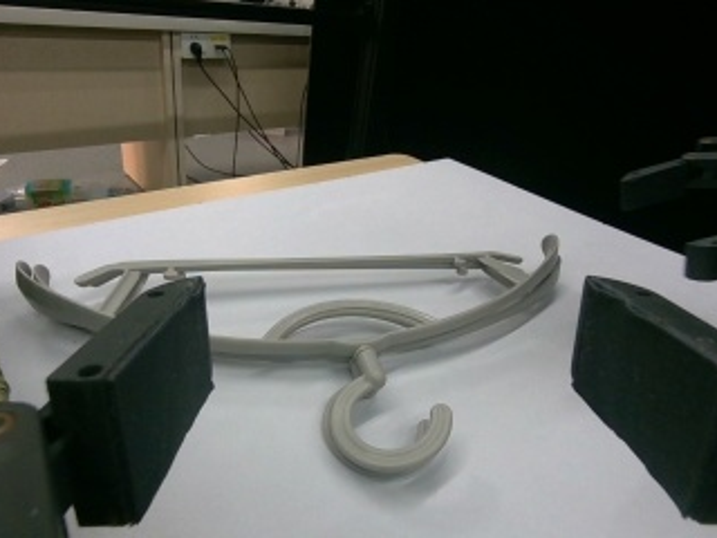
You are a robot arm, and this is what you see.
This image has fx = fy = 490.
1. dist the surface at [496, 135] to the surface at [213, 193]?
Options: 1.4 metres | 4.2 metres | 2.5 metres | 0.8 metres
0.8 metres
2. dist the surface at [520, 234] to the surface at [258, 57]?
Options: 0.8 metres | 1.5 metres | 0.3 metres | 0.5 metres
1.5 metres
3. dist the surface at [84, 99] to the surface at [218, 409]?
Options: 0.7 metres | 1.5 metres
1.5 metres
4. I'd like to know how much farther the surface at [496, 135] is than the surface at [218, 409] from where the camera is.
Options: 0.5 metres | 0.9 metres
0.9 metres
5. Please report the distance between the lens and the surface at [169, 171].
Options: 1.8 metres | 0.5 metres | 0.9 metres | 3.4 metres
1.8 metres
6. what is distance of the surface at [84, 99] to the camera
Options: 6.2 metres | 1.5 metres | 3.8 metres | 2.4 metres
1.5 metres
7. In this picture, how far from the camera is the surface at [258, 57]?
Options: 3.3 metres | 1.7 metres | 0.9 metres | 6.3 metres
1.7 metres
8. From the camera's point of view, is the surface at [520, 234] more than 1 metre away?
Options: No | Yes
No
